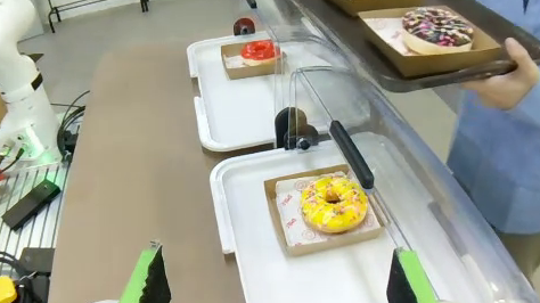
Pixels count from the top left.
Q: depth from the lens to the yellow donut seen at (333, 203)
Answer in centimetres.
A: 56 centimetres
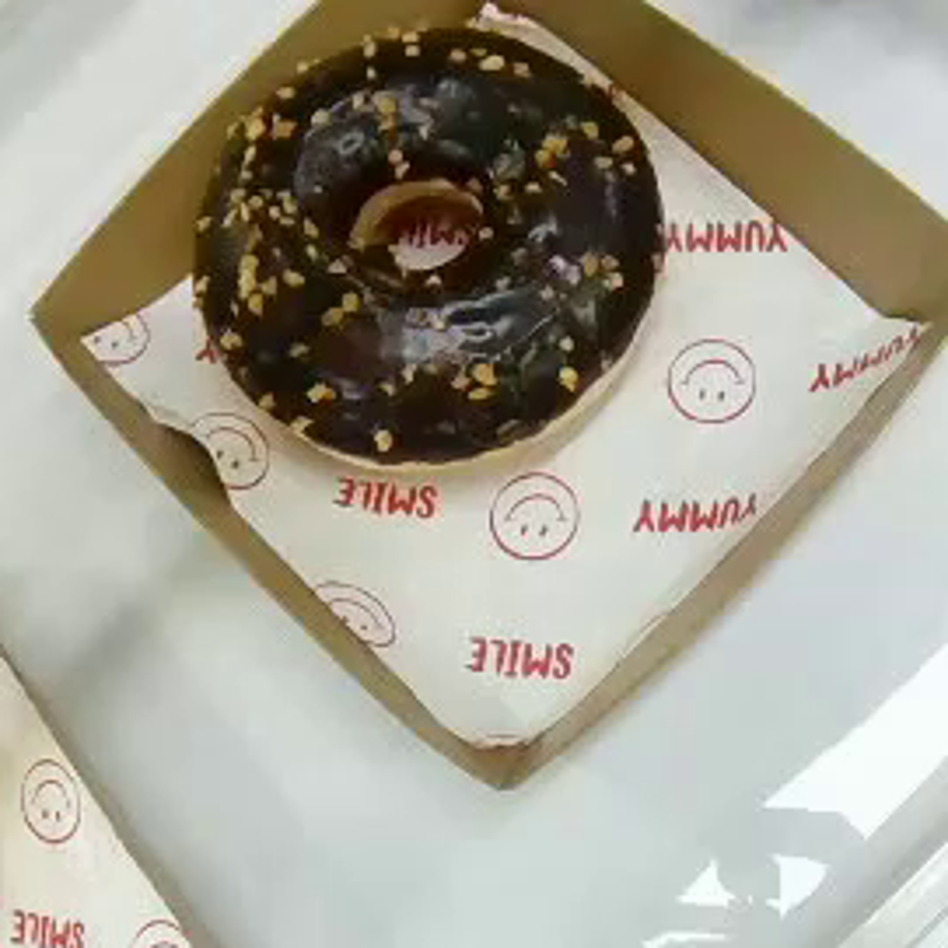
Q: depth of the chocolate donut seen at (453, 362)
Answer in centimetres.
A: 23 centimetres
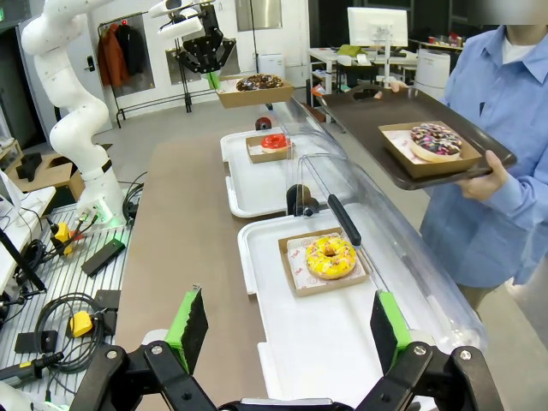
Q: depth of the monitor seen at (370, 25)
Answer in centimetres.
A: 216 centimetres
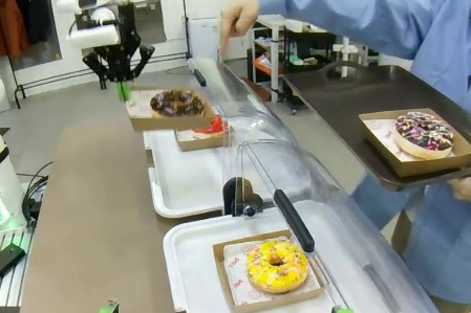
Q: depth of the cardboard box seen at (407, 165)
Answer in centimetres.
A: 37 centimetres
